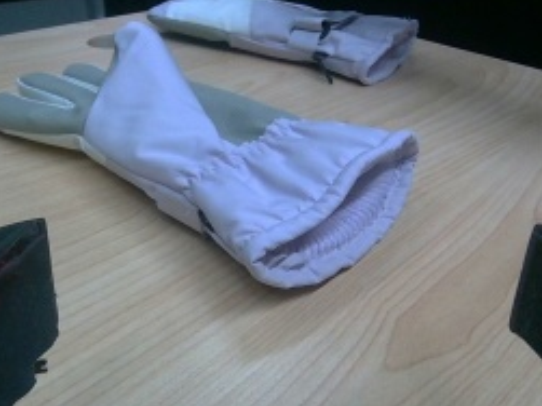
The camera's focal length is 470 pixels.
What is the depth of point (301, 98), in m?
0.34
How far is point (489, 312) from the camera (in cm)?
17.7
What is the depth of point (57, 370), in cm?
15.2
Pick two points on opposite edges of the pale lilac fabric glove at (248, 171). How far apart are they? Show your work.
True size ≈ 16.0 cm
Endpoints: (88, 107), (389, 228)
Size in the image = √((389 - 88)² + (228 - 107)²) = 324 px
